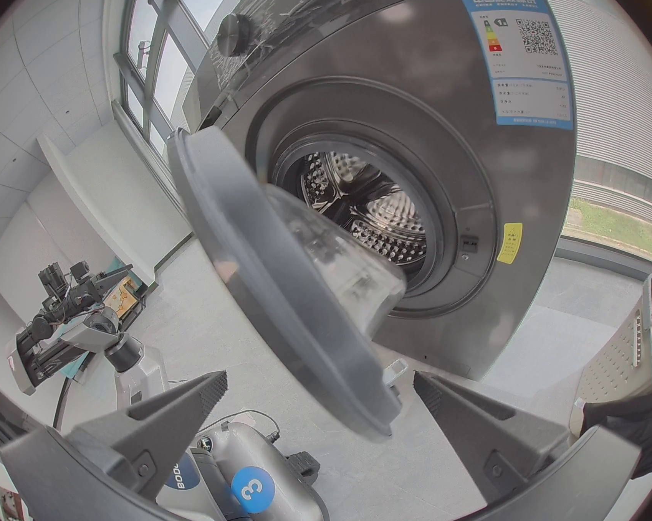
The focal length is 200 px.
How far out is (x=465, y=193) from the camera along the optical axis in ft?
0.58

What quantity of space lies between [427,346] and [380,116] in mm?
495

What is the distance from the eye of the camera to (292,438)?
18.93 inches

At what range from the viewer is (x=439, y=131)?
15.2 centimetres

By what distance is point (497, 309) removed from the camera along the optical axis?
0.24 metres

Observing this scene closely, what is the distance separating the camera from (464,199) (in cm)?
18.4

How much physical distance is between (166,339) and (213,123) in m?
1.61

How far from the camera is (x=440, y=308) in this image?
326 mm

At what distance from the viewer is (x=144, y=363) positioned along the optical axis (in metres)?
0.33

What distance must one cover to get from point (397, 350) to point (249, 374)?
1.996ft

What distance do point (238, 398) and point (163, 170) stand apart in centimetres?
358.1

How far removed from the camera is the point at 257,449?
30.7 centimetres

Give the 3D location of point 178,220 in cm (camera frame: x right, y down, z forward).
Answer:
(-255.6, -73.3, 294.7)

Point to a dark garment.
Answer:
[638, 424]

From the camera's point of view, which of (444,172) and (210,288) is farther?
(210,288)

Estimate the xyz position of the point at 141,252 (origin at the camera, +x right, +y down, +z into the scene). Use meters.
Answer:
(-3.019, -0.178, 2.512)

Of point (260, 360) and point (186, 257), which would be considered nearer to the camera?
point (260, 360)
